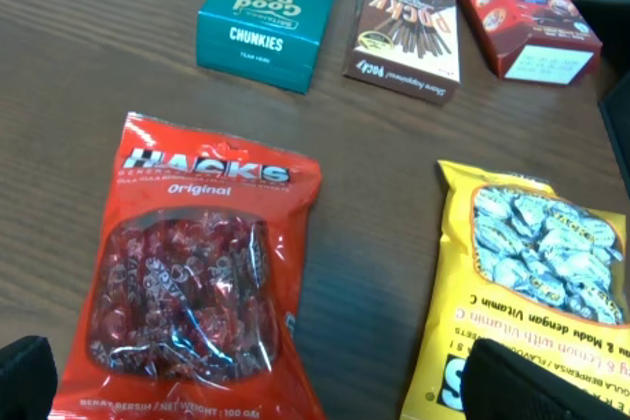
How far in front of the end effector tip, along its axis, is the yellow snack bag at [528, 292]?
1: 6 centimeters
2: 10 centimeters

2

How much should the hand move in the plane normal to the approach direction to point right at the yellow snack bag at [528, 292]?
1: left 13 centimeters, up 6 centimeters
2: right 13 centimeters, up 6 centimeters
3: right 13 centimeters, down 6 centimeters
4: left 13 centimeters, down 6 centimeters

3

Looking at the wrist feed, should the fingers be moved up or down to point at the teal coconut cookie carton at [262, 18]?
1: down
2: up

2

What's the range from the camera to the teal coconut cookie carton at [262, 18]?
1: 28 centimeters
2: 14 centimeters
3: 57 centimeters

1

